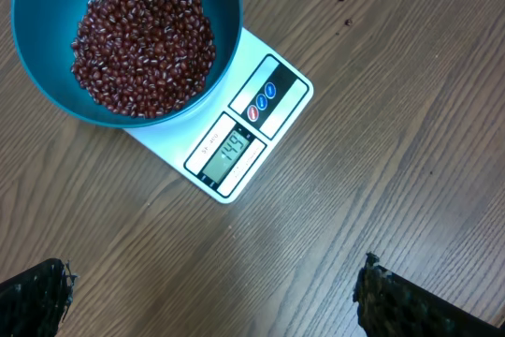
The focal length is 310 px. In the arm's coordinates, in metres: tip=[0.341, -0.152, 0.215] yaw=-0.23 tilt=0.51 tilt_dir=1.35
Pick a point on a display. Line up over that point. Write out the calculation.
Display: pixel (235, 145)
Spot straight below the gripper: (216, 213)
Offset right in the picture: about 0.018 m
Offset up in the picture: about 0.069 m
Picture right, in the arm's axes = (cos(yaw), sin(yaw)) = (cos(-0.23), sin(-0.23)) = (0.974, -0.228)
Picture up, in the arm's axes = (-sin(yaw), cos(yaw)) = (0.228, 0.974)
Move = offset right * picture right + offset up * picture up = 0.018 * (0.974, -0.228) + 0.069 * (0.228, 0.974) = (0.033, 0.063) m
Goal = tip + move = (0.341, -0.152) + (0.033, 0.063) = (0.374, -0.089) m
Length of the move = sqrt(0.033^2 + 0.063^2) = 0.071 m
Lined up before the move (within 0.02 m)? 0.071 >= 0.02, so no
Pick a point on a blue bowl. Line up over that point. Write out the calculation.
Blue bowl: pixel (45, 19)
Spot straight below the gripper: (216, 213)
Offset right in the picture: about -0.141 m
Offset up in the picture: about 0.163 m
Picture right, in the arm's axes = (cos(yaw), sin(yaw)) = (cos(-0.23), sin(-0.23)) = (0.974, -0.228)
Picture up, in the arm's axes = (-sin(yaw), cos(yaw)) = (0.228, 0.974)
Move = offset right * picture right + offset up * picture up = -0.141 * (0.974, -0.228) + 0.163 * (0.228, 0.974) = (-0.100, 0.191) m
Goal = tip + move = (0.341, -0.152) + (-0.100, 0.191) = (0.241, 0.039) m
Length of the move = sqrt((-0.100)^2 + 0.191^2) = 0.216 m
Lined up before the move (within 0.02 m)? 0.216 >= 0.02, so no
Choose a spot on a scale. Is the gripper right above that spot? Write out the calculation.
Scale: pixel (216, 143)
Spot straight below the gripper: (216, 213)
Offset right in the picture: about -0.001 m
Offset up in the picture: about 0.070 m
Picture right, in the arm's axes = (cos(yaw), sin(yaw)) = (cos(-0.23), sin(-0.23)) = (0.974, -0.228)
Picture up, in the arm's axes = (-sin(yaw), cos(yaw)) = (0.228, 0.974)
Move = offset right * picture right + offset up * picture up = -0.001 * (0.974, -0.228) + 0.070 * (0.228, 0.974) = (0.015, 0.068) m
Goal = tip + move = (0.341, -0.152) + (0.015, 0.068) = (0.356, -0.084) m
Length of the move = sqrt(0.015^2 + 0.068^2) = 0.070 m
Lined up (within 0.02 m)? 0.070 >= 0.02, so no
